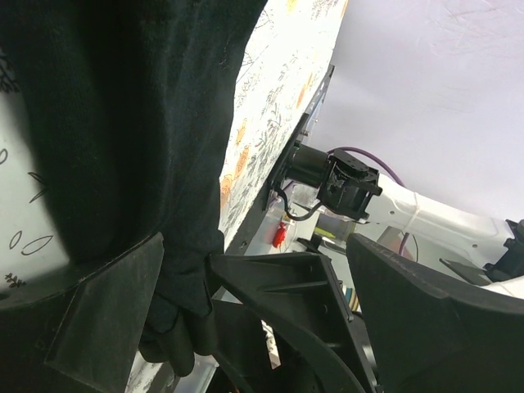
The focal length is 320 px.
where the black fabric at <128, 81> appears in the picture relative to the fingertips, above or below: above
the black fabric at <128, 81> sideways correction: left by 3.2cm
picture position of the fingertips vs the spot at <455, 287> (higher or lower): higher
